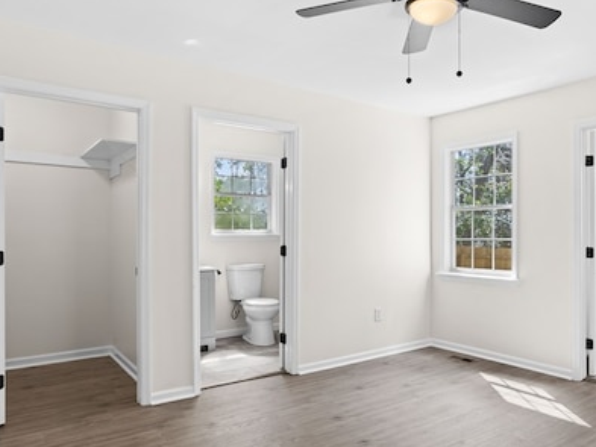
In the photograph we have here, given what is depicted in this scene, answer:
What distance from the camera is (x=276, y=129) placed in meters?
4.31

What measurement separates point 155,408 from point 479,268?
3353mm

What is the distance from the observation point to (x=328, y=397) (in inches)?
145

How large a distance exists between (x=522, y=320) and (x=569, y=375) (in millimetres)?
611

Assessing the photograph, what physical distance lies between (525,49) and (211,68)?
2.33 meters

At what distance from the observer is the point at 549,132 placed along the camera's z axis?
423cm

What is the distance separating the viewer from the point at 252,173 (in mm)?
6177

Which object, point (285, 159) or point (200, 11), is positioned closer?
point (200, 11)

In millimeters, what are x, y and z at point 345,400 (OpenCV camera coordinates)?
(358, 1333, 3619)

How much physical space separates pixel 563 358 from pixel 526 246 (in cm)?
104

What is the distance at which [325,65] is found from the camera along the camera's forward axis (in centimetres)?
384

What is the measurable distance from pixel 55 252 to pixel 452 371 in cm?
394

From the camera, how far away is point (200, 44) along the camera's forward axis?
3499 mm

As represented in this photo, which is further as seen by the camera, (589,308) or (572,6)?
(589,308)

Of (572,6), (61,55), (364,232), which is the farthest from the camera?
(364,232)

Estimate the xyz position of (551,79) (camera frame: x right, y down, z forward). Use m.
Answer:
(2.11, -1.19, 3.96)

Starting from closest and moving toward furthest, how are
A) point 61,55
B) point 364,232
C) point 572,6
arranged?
point 572,6
point 61,55
point 364,232

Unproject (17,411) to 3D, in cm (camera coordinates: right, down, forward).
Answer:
(-195, 132, 356)

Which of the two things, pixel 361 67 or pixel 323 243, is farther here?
pixel 323 243

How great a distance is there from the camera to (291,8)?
2925 millimetres

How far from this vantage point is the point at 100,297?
203 inches

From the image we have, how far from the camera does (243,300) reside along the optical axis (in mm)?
5674

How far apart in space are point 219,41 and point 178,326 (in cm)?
206
